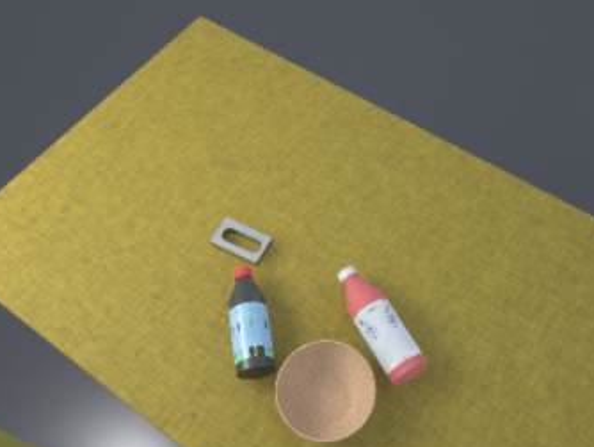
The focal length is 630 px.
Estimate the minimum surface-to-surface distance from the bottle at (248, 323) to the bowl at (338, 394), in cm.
1.7 centimetres.
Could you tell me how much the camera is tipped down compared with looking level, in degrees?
60°.
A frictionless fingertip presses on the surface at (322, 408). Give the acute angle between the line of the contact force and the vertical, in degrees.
0°.
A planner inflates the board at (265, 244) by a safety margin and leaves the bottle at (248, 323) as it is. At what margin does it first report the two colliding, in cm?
1.9 centimetres.
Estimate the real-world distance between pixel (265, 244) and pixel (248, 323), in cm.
15.8 centimetres.
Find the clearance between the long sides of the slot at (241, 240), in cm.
2.6 centimetres.
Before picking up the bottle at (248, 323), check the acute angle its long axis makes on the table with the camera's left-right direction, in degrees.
81°.
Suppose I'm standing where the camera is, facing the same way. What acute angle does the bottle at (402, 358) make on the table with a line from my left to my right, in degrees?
62°.
